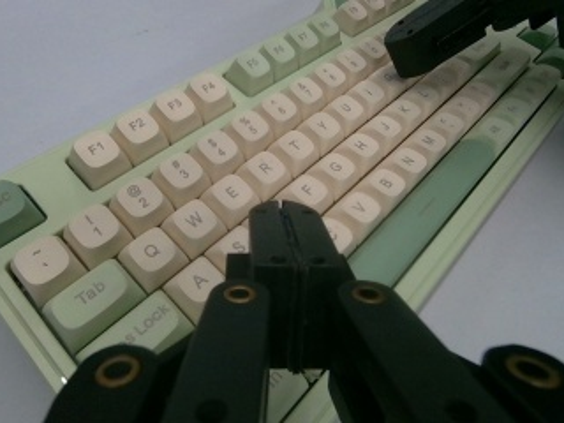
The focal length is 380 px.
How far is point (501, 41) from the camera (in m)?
0.24
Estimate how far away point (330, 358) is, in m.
0.07
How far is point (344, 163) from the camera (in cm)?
16.2
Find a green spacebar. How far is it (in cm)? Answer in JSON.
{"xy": [383, 258], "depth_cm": 14.1}
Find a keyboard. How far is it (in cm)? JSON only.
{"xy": [92, 238], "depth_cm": 12.7}
